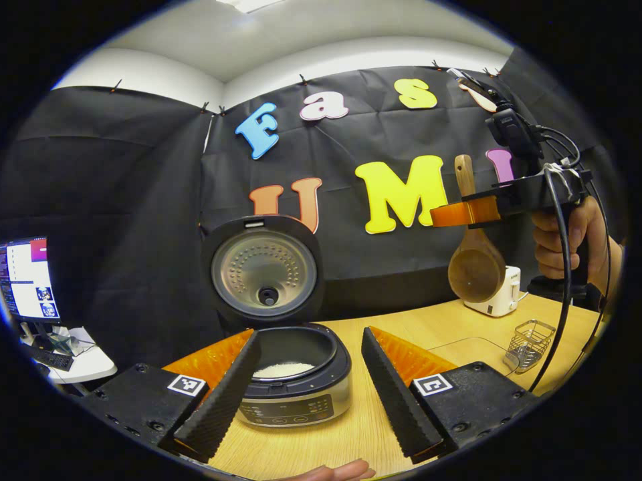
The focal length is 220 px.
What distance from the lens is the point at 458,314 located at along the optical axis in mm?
553

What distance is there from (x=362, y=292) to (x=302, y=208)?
16.46 inches

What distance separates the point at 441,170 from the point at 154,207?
1140 mm

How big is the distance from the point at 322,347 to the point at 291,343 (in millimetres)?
78

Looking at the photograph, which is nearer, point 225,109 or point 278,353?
point 278,353

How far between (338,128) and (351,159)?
0.585 feet

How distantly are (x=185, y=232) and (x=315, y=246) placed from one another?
741 mm

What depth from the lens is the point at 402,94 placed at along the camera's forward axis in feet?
2.101

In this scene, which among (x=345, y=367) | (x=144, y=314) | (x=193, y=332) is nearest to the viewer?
(x=345, y=367)

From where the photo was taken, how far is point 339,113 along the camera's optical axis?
2.456 ft

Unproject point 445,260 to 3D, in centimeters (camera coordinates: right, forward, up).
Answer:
(43.3, 64.6, -7.7)

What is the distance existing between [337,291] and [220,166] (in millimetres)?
834

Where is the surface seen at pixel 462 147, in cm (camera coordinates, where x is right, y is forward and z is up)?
(53.0, 58.8, 39.2)

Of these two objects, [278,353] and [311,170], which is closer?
[278,353]

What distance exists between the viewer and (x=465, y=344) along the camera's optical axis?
0.370 m

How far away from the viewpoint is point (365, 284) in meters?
0.717

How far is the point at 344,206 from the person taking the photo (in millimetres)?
748

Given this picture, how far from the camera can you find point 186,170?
32.20 inches

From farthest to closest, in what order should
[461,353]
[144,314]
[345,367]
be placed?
[144,314] → [461,353] → [345,367]

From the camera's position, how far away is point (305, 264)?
1.210 feet

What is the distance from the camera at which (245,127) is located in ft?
2.908

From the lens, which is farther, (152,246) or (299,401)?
(152,246)

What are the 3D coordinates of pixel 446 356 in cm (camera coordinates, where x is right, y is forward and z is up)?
(29.0, 35.3, -30.0)
